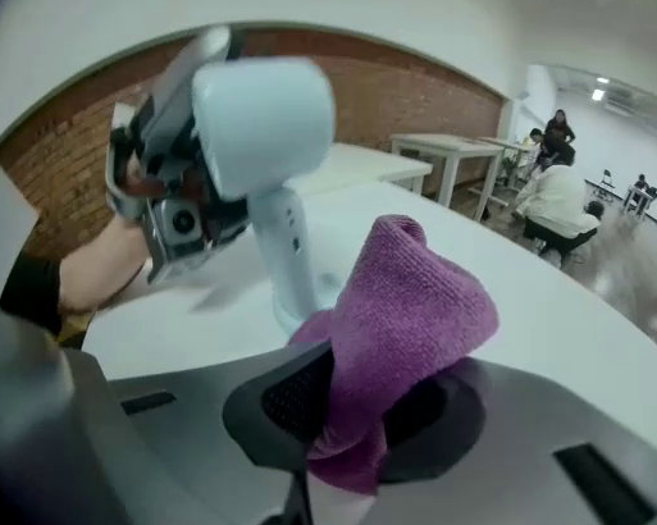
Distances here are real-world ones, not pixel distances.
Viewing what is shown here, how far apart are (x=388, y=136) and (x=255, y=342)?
1673 mm

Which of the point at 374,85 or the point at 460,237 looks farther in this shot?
the point at 374,85

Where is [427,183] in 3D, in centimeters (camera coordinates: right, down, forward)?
(107.0, -86.1, 184.9)

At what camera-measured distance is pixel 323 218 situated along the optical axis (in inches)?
12.36

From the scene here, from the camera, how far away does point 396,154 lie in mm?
1291

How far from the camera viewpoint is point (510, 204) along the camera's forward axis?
1738 millimetres

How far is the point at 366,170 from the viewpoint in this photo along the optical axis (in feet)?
1.57

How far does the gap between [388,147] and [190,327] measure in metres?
1.69

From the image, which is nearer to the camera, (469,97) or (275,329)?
(275,329)

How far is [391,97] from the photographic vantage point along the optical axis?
1121mm

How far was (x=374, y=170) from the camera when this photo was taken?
47.0 centimetres

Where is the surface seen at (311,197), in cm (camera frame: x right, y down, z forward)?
(-3.6, -13.0, 38.3)

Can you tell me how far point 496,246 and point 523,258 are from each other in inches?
1.74

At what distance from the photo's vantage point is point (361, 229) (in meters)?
0.28

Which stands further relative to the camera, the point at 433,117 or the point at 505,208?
the point at 505,208

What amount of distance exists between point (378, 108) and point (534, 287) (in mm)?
1535

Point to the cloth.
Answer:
(409, 310)

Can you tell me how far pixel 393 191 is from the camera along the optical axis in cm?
38.1
